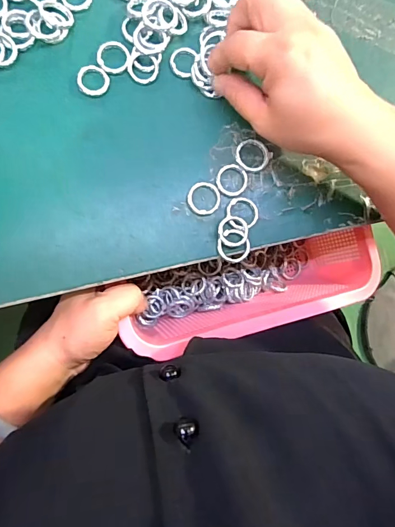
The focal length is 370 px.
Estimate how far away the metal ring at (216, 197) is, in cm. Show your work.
Edge pixels: (186, 198), (220, 198)
True size ≈ 2.5 cm
Apparent size = 220 - 186 = 34 px
Distance = focal length * true size / apparent size = 370 * 2.5 / 34 = 27.2 cm
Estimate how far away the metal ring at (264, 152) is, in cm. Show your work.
Edge pixels: (234, 155), (272, 155)
True size ≈ 2.9 cm
Apparent size = 272 - 234 = 38 px
Distance = focal length * true size / apparent size = 370 * 2.9 / 38 = 28.2 cm
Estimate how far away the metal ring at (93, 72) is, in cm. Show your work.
Edge pixels: (76, 81), (110, 81)
True size ≈ 2.5 cm
Apparent size = 110 - 76 = 34 px
Distance = focal length * true size / apparent size = 370 * 2.5 / 34 = 27.2 cm
